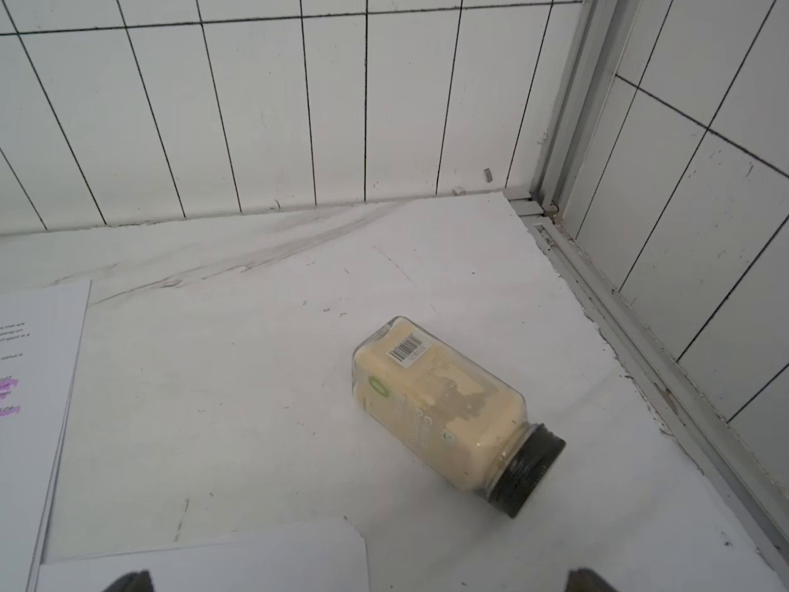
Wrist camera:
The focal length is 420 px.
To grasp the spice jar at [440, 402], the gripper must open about 53 mm.
